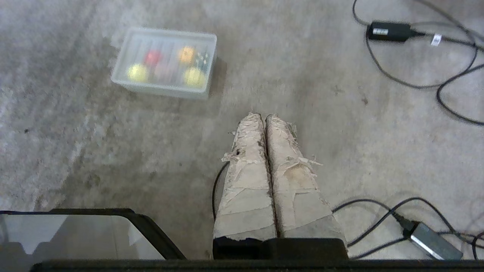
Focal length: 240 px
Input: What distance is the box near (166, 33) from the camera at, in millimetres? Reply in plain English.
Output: Along the camera's viewing axis, the box near (166, 33) is 699 millimetres out.
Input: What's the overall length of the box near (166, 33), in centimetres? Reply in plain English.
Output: The overall length of the box near (166, 33) works out to 27.6 centimetres.
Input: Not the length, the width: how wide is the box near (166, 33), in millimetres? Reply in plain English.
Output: From the image, the width of the box near (166, 33) is estimated at 188 millimetres.
